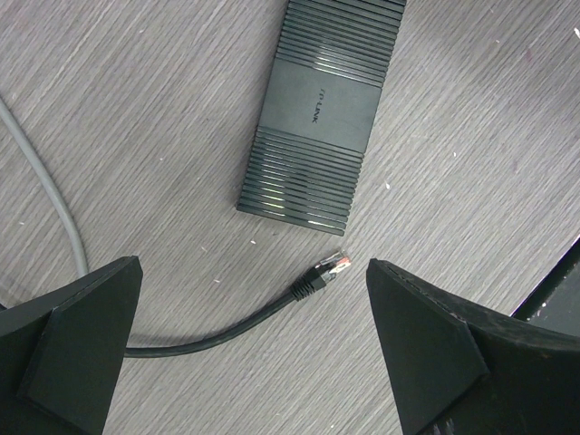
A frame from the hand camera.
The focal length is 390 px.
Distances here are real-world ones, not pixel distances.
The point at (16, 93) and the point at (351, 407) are 29.8cm apart.
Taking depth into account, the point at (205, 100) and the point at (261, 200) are 7.5cm apart.
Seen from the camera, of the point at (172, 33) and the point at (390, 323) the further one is the point at (172, 33).
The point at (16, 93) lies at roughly 22.5cm from the camera.
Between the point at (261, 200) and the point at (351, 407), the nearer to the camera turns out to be the point at (261, 200).
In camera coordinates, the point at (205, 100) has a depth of 24.1cm.
